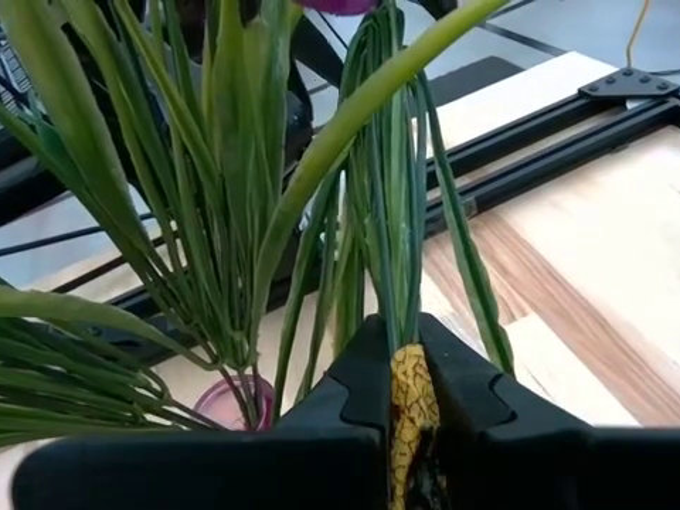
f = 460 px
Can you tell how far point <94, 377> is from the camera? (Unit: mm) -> 128 mm.
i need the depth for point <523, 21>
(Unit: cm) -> 264.9 cm.
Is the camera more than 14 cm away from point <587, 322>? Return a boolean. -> True
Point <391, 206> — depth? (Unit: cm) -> 11.2 cm.
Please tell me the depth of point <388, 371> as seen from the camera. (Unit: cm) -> 7.8 cm.
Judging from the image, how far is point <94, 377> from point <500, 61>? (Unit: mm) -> 2649 mm.
